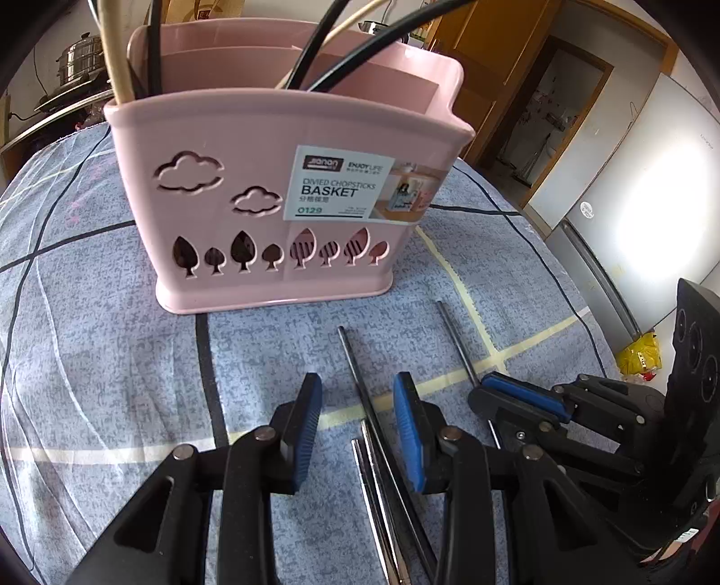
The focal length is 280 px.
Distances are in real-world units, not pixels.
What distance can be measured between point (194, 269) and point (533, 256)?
0.314m

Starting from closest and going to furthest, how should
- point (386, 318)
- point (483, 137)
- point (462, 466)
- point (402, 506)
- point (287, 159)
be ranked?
point (462, 466) → point (287, 159) → point (402, 506) → point (386, 318) → point (483, 137)

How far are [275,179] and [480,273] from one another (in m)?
0.179

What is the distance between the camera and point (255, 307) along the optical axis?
140mm

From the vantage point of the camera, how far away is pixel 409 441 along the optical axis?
0.082 m

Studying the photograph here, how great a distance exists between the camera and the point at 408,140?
0.288 ft

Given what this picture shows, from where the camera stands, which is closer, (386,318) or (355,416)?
(355,416)

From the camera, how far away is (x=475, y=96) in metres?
1.057

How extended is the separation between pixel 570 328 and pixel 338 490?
0.254m

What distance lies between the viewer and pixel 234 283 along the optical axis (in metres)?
0.129

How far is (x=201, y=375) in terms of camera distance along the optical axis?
0.366 feet

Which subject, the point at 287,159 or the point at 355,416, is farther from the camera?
the point at 355,416

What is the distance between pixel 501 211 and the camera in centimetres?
30.2

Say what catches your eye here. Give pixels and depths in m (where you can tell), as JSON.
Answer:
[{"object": "pink divided chopstick basket", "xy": [252, 189], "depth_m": 0.090}, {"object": "steel steamer pot", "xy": [81, 59]}]

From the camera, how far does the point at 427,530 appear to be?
98 millimetres

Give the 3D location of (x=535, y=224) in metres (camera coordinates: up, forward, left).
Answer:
(0.840, 2.222, -1.766)

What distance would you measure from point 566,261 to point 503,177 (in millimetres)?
2696

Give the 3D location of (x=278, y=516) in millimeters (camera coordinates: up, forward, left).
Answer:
(-86, 88, 32)
